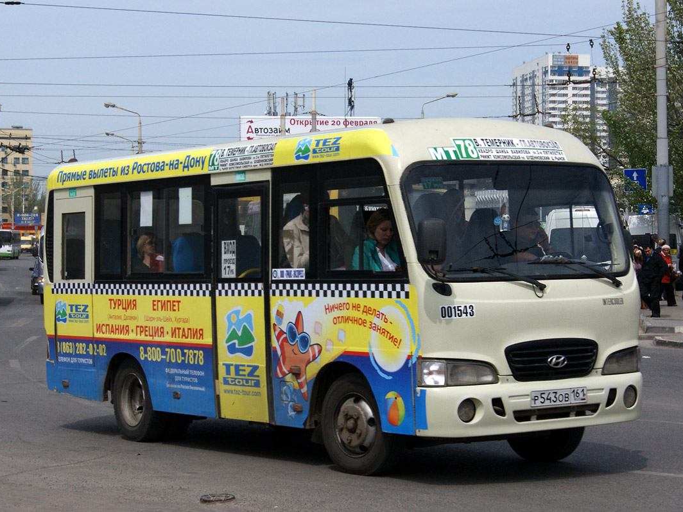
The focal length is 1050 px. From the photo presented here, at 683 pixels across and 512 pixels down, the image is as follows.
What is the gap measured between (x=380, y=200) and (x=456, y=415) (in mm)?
1699

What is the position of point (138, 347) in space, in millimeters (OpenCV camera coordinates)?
(-2040, 918, 10506)

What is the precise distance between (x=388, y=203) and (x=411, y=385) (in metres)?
1.36

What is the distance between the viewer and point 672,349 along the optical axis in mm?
19428

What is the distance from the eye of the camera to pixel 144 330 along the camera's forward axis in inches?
409

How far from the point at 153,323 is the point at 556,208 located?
4224 millimetres

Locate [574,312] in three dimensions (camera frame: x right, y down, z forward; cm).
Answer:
(173, 42, 773)

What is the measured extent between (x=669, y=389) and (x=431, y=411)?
296 inches

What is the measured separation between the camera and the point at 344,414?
26.5ft

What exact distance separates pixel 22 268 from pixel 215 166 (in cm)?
6875

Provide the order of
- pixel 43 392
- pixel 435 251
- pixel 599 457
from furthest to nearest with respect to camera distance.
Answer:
1. pixel 43 392
2. pixel 599 457
3. pixel 435 251

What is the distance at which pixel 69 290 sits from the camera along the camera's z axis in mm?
11552

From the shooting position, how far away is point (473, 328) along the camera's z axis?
7.41 m

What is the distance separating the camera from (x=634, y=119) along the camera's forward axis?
134 ft

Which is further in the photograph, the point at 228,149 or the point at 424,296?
the point at 228,149

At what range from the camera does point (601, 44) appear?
43.3 m

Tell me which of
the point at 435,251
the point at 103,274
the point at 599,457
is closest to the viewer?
the point at 435,251

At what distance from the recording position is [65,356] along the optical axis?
38.1ft

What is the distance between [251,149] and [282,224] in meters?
0.84

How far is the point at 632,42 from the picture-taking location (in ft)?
133

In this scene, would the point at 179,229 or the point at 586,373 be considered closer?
the point at 586,373

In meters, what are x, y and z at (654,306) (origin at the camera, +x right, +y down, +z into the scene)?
(7.36, 1.19, 24.54)

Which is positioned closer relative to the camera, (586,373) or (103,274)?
(586,373)
